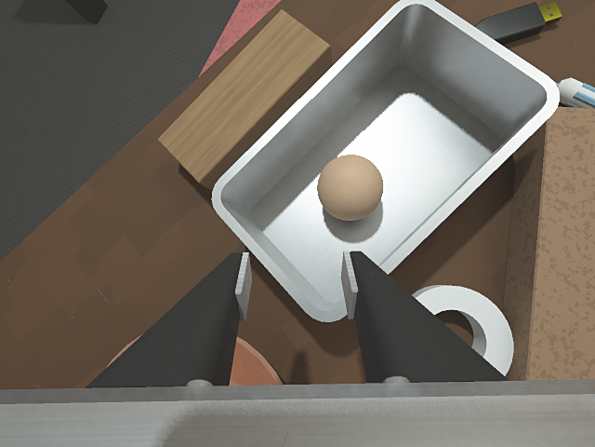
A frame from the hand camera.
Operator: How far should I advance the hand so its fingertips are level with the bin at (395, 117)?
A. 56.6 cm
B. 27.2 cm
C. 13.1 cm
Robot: C
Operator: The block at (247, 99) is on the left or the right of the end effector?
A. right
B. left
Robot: B
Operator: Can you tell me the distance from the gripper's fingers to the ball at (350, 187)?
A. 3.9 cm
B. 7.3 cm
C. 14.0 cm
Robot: B
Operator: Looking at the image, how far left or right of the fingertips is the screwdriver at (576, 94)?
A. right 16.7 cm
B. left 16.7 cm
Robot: A
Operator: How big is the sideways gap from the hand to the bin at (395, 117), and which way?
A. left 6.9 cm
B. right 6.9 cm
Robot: B
